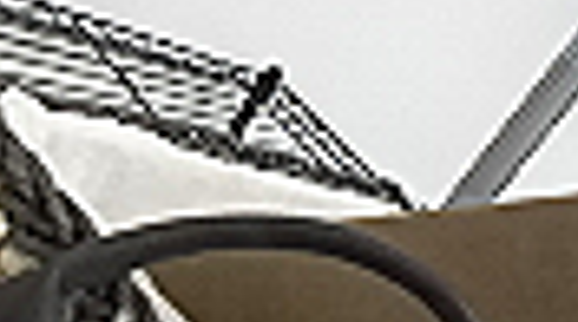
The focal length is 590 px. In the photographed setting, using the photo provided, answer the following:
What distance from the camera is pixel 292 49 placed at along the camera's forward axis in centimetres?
86.6

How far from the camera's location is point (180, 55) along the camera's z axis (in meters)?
0.754

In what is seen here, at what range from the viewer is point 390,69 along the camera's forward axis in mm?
1023

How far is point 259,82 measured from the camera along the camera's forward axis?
0.832 meters

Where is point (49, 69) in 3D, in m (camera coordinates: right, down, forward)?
(-0.250, -0.098, 0.661)

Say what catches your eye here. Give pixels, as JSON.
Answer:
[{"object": "dark arched handle", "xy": [259, 233]}]

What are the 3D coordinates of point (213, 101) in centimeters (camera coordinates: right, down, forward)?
(-9.9, -8.0, 81.3)

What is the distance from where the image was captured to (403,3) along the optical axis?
957mm

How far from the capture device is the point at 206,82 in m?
0.792

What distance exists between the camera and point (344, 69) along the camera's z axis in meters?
0.953

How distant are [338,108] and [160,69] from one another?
34.6cm

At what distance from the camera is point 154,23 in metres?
0.720
